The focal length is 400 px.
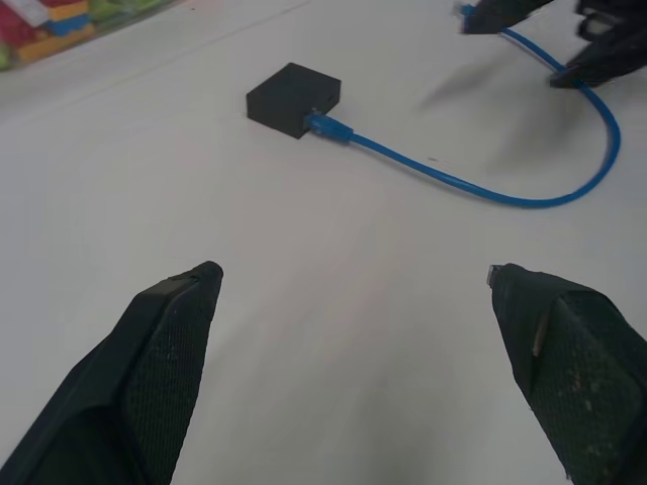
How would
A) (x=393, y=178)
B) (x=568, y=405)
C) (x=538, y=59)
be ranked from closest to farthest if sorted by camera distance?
(x=568, y=405) < (x=393, y=178) < (x=538, y=59)

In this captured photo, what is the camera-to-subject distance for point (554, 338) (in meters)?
0.072

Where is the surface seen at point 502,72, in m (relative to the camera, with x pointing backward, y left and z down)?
(-0.334, -0.152, -0.146)

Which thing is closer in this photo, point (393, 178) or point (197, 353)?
point (197, 353)

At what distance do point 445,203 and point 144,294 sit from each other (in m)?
0.192

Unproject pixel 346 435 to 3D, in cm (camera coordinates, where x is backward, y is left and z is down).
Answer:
(-14.2, -0.8, 6.9)

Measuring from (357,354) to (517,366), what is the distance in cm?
8.6

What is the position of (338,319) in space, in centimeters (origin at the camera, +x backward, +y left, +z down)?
(-17.9, -0.6, 3.4)

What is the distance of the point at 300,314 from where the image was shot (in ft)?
0.590

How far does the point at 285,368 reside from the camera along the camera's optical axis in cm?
15.9

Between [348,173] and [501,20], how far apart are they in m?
0.133

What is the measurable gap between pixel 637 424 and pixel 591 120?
1.032 feet

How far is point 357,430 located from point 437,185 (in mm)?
154

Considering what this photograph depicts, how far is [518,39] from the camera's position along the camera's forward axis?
1.200 ft

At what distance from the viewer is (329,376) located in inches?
6.25

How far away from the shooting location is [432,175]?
242 mm

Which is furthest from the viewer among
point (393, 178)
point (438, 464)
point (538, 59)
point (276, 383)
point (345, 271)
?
point (538, 59)

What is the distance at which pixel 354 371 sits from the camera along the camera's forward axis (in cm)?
16.0

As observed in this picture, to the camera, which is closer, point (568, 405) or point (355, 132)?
point (568, 405)

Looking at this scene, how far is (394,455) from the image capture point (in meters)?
0.135

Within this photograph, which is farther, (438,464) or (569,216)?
(569,216)

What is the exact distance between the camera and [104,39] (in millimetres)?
335

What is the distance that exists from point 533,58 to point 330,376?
1.137ft
